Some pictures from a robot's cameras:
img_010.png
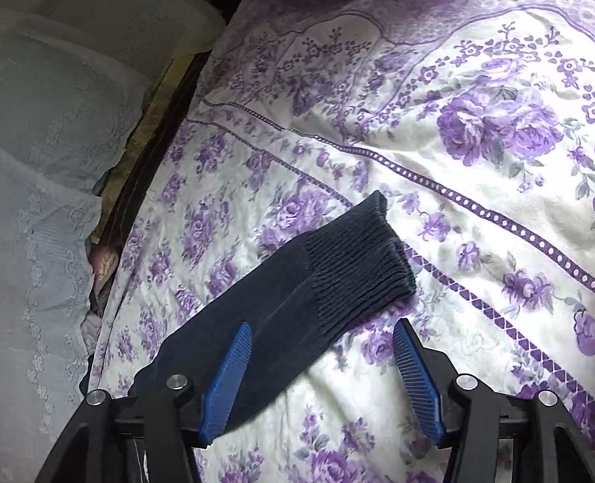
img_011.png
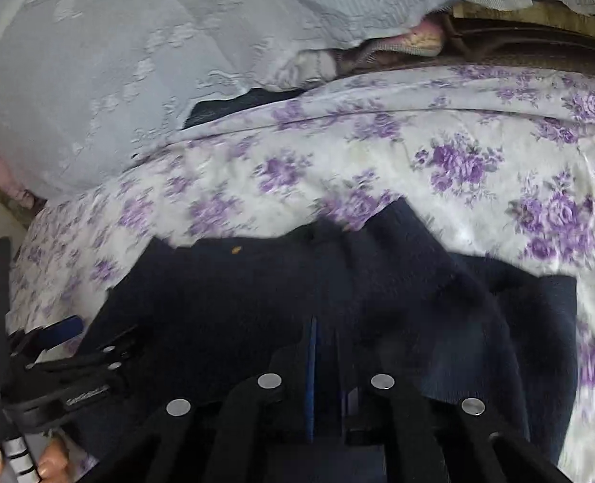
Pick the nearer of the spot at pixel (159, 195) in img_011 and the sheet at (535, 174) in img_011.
the sheet at (535, 174) in img_011
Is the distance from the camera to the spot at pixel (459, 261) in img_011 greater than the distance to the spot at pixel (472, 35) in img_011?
no
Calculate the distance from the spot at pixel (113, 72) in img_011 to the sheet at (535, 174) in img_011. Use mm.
~680mm
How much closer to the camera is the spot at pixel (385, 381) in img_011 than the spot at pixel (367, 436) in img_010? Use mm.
32mm
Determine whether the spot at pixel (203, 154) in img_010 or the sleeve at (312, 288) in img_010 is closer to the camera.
the sleeve at (312, 288) in img_010
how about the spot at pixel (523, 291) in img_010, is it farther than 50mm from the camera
yes
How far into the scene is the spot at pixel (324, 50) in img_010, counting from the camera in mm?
~256mm
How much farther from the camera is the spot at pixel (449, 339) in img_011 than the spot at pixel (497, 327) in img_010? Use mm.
36mm
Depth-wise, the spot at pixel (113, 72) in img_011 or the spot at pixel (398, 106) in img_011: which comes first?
the spot at pixel (398, 106) in img_011
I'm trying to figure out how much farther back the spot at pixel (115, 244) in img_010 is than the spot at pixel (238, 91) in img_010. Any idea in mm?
~222mm
